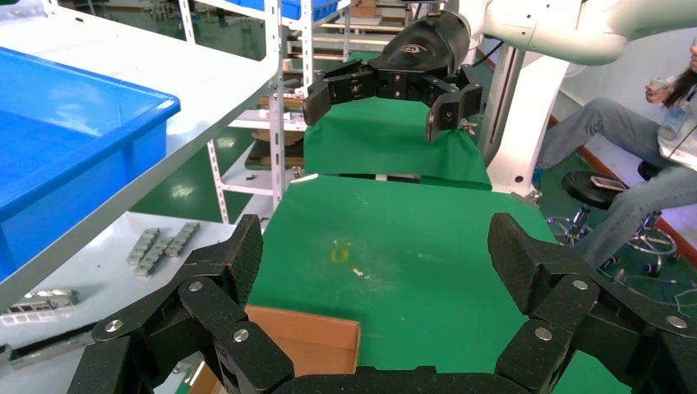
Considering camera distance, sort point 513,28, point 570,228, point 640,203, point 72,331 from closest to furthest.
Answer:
point 513,28 → point 72,331 → point 640,203 → point 570,228

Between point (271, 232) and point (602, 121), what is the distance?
184.9cm

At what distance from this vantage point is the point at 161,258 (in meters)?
0.810

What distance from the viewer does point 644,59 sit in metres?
2.427

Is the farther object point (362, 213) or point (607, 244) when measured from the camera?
point (607, 244)

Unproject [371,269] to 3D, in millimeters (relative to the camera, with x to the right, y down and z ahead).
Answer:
(39, 125, 654)

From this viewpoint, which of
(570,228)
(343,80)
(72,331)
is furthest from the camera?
(570,228)

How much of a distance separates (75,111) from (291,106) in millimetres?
1228

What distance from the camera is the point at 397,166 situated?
144.8 centimetres

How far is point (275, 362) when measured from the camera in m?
0.080

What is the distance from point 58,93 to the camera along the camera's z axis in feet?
1.256

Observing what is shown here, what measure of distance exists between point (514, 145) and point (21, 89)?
76.00 inches

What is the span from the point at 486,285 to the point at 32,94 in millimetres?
692

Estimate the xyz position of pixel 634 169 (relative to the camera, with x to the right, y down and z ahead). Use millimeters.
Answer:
(2008, -226, 2491)

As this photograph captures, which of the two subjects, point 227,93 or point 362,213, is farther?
point 362,213

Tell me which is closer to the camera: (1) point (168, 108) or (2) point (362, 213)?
(1) point (168, 108)

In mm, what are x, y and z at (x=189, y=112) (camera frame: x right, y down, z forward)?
(-222, -125, 495)

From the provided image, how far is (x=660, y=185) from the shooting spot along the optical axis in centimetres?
144.2

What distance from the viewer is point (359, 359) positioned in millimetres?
503

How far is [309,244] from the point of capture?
0.706m

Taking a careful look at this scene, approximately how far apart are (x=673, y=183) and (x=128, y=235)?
194.5 cm

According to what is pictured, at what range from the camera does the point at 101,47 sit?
1.970 ft

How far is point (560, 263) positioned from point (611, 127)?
2.103 m
